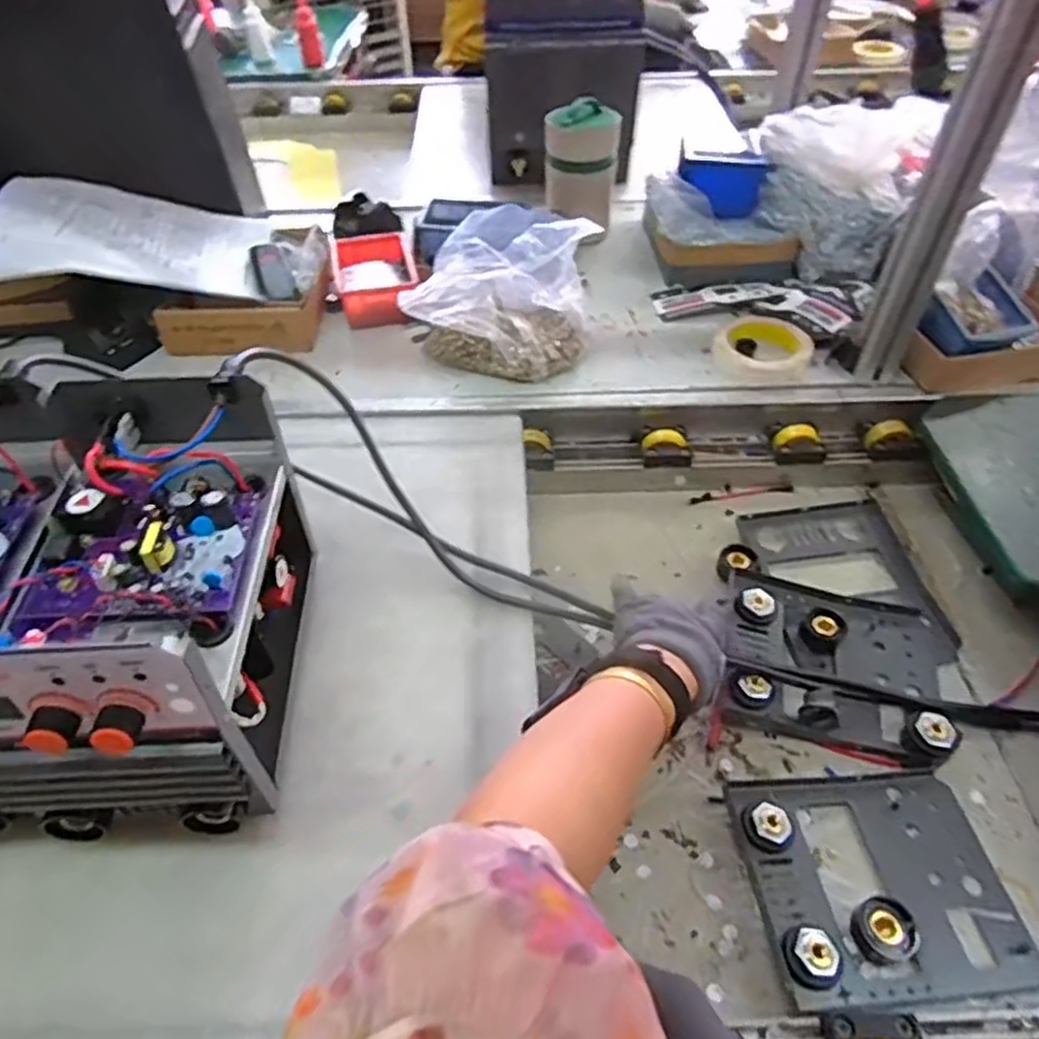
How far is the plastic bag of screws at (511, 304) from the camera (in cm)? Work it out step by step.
Edges: (398, 296), (585, 295)
Actual span ≈ 19.9 cm
Apparent span = √((585 − 398)² + (296 − 295)²) = 187 px
Focal length ≈ 710 px
Depth = focal length × actual span / apparent span = 710 × 19.9 / 187 = 75.6 cm
